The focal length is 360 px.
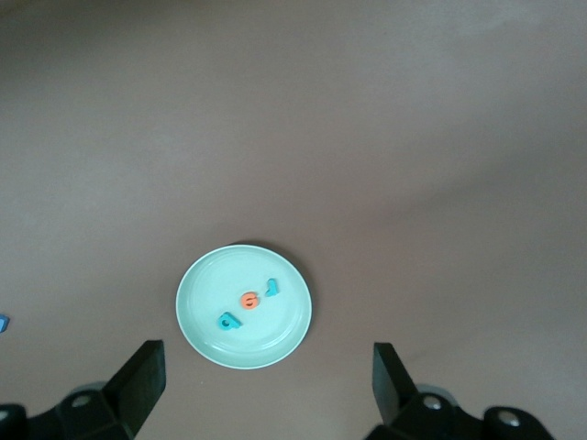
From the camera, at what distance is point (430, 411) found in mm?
100

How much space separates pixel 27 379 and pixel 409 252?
0.644 metres

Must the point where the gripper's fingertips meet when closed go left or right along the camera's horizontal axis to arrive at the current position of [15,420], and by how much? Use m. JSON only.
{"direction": "left", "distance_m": 0.067}

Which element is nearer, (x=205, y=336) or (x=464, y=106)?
(x=464, y=106)

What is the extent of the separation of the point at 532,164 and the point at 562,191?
0.062m

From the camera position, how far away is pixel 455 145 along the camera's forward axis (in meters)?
0.492

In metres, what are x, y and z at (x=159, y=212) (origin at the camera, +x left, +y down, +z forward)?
(0.198, -0.013, 0.513)

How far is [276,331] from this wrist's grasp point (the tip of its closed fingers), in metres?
0.403

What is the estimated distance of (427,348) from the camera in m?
0.562

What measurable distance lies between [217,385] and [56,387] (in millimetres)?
265

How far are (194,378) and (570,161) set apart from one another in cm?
65.2

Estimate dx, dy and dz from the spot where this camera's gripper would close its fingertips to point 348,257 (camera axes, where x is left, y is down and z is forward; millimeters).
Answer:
(-88, -7, 364)

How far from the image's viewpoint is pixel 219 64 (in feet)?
1.540

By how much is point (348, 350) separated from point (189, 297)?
0.262 metres

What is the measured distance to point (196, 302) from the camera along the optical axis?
0.537 m

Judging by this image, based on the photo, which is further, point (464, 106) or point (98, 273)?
point (98, 273)

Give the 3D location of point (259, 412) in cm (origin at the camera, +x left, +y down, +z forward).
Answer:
(6.1, 32.0, 58.9)

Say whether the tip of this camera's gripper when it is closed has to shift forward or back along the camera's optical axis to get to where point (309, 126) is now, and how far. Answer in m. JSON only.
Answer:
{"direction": "forward", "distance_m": 0.323}

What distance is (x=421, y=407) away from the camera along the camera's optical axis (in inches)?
4.01

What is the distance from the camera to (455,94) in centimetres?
47.8

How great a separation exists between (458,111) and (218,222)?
0.368 metres

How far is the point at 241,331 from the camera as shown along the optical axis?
1.807 ft

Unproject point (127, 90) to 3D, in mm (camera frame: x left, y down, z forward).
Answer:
(228, -177, 476)

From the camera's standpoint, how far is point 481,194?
50.7cm

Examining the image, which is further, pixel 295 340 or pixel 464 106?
pixel 295 340
